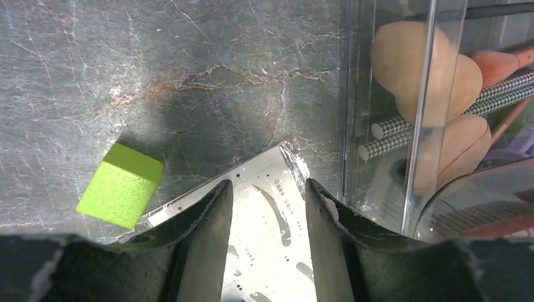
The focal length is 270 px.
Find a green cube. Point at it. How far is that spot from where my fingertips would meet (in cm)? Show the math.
Where the fingertips would meet: pixel (267, 185), depth ≈ 14.9 cm
Green cube: pixel (119, 185), depth ≈ 11.1 cm
Ahead = object depth - fingertip depth = 11.1 - 14.9 = -3.8 cm
Right of the fingertips ≈ -6.0 cm
Down from the fingertips ≈ -0.5 cm
Straight-line distance = √(ahead² + right² + down²) = √((-3.8)² + (-6.0)² + (-0.5)²) = 7.1 cm
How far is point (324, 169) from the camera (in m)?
0.169
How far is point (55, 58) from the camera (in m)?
0.111
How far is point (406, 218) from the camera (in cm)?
12.5
